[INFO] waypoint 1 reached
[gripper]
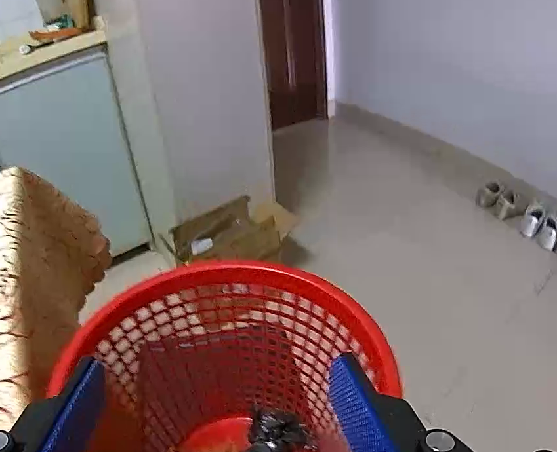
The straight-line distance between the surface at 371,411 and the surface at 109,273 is 1357 millimetres.
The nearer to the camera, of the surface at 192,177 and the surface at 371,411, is the surface at 371,411.
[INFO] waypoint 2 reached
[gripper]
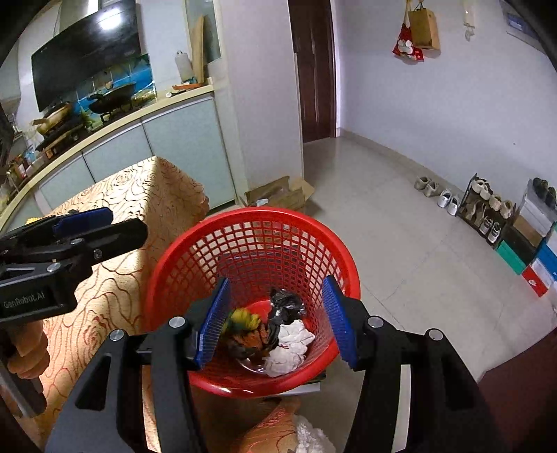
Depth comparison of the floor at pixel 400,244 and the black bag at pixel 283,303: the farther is the floor.
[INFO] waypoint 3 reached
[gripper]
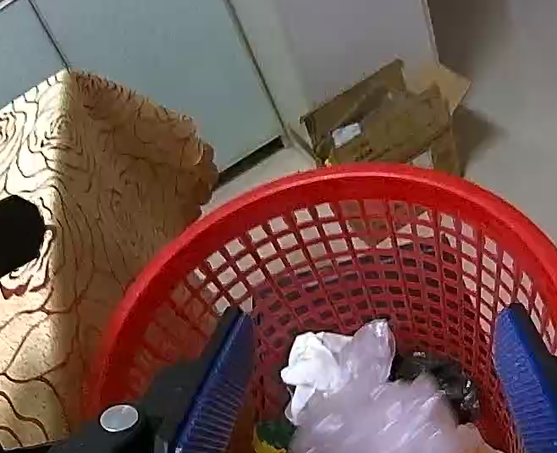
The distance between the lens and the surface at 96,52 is 1035 millimetres.
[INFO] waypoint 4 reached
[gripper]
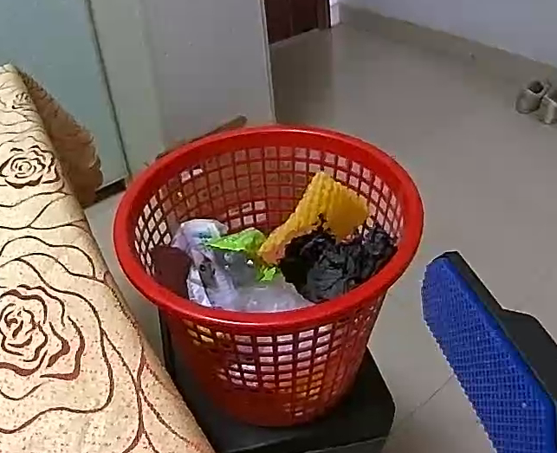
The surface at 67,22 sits 1139 millimetres from the camera.
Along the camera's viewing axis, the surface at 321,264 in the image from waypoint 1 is 1311 millimetres out.
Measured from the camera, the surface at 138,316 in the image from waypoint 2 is 161 millimetres away.
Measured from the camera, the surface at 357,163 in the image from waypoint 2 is 1673 millimetres away.
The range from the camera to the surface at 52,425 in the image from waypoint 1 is 70 millimetres.
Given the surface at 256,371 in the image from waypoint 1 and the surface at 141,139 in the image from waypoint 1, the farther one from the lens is the surface at 141,139 in the image from waypoint 1.
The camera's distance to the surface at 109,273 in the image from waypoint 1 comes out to 1297 millimetres.
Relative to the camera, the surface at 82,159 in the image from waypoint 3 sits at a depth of 399 millimetres.
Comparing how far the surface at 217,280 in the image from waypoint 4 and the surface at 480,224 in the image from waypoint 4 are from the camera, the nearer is the surface at 217,280 in the image from waypoint 4.
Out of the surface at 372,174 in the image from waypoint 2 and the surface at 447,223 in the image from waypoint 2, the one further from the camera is the surface at 372,174 in the image from waypoint 2.
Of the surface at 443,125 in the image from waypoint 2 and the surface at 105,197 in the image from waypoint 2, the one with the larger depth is the surface at 443,125 in the image from waypoint 2.
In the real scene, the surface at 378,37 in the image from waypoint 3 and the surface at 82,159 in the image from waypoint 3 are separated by 768 millimetres, point to point.
